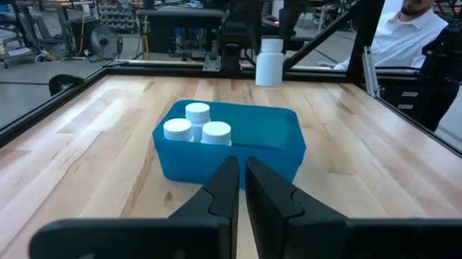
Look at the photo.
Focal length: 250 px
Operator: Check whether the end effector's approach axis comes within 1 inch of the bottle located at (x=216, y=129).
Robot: No.
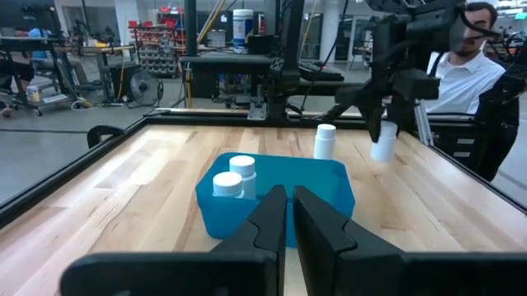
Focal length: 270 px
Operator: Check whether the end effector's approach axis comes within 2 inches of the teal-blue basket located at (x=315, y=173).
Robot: No.
